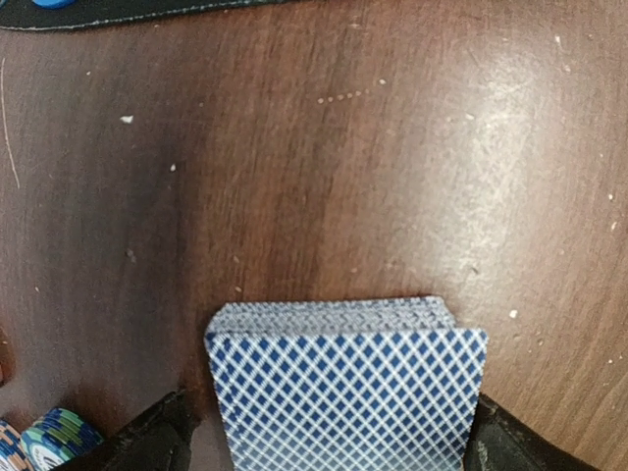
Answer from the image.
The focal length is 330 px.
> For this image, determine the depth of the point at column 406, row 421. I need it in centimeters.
7.5 centimeters
